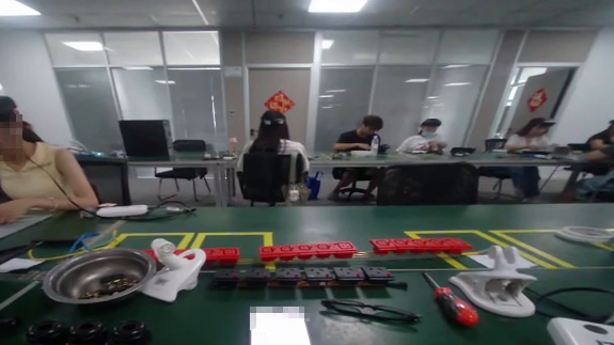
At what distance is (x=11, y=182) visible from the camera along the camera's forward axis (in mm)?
1189

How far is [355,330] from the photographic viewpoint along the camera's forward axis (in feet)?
1.335

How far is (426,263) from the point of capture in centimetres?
69.9

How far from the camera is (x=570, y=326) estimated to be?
1.199 ft

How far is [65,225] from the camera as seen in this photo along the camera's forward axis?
0.965 m

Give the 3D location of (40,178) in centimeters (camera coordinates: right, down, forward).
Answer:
(-99.5, 1.7, 119.4)

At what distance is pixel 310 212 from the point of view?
4377 mm

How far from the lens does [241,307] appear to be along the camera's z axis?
45.0cm

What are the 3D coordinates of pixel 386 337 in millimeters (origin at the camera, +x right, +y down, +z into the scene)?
(111, 282, 393)

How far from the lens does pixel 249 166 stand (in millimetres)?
2636

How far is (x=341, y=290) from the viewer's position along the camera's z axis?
20.77 inches
